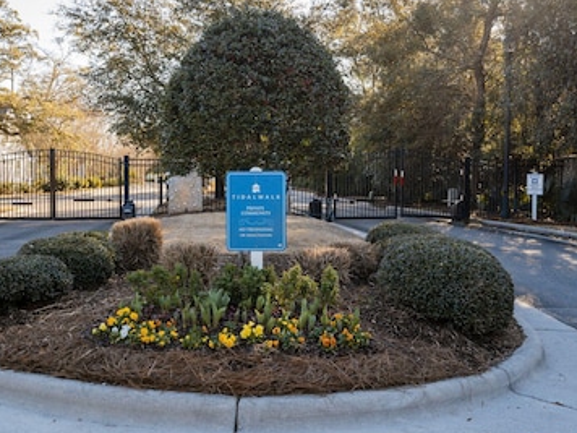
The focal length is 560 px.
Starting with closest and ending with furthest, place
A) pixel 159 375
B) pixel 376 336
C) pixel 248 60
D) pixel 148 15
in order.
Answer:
pixel 159 375 → pixel 376 336 → pixel 248 60 → pixel 148 15

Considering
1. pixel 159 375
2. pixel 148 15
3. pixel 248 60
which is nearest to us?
pixel 159 375

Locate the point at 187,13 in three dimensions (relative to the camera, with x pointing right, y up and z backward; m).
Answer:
(-4.01, 8.00, -21.89)

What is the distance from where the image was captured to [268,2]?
831 inches

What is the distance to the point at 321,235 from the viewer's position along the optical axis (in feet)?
31.9

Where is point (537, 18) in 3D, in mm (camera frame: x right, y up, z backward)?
(7283, 5816, -16846)

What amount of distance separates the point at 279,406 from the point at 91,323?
199cm

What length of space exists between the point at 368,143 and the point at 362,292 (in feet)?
75.8

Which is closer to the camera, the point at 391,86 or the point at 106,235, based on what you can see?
the point at 106,235

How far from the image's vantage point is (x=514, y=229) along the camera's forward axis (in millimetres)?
16324

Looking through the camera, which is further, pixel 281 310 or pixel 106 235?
pixel 106 235

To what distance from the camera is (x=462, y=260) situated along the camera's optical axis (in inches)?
193

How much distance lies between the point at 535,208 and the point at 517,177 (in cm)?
378

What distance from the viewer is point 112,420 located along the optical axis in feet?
11.5

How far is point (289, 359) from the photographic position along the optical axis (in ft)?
13.0

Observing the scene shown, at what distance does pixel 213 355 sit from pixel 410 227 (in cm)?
399

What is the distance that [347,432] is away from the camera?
344 cm

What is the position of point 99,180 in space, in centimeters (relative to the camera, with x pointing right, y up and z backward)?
(-1359, 257, -3984)

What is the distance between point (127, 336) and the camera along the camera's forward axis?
4.25 meters

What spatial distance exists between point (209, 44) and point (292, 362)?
3.83 metres

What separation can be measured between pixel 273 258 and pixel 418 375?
3.04m

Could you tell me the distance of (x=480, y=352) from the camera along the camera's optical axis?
451cm

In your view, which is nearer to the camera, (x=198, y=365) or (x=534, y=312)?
(x=198, y=365)
